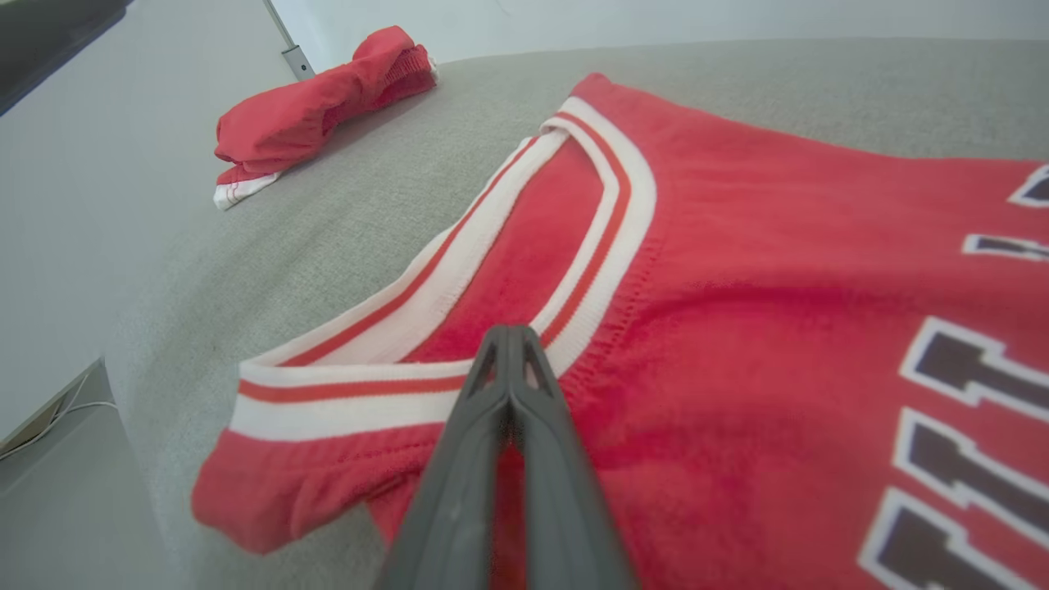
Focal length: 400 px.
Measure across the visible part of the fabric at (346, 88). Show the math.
Actual size ≈ 18.1 cm
Edge pixels: (227, 160), (420, 45)
Size in the image = √((420 − 227)² + (160 − 45)²) = 225 px
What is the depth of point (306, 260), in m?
0.215
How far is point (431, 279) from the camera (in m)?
0.132
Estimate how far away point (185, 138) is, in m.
0.781
